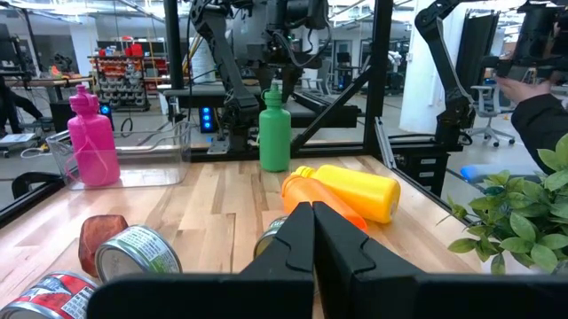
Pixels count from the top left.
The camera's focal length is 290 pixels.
**Is the dark red fruit at (98, 235) neither left of the centre nor in the exact middle of the photo?
[A] no
[B] yes**
[A] no

**Does moving the yellow bottle at (357, 190) leftward, as the camera sees it, eat into the gap between it and the dark red fruit at (98, 235)?
[A] yes
[B] no**
[A] yes

**On a round trip from its current spot to the yellow bottle at (357, 190) and back, does the gripper's return leg head left in the camera view?
[A] no
[B] yes**
[B] yes

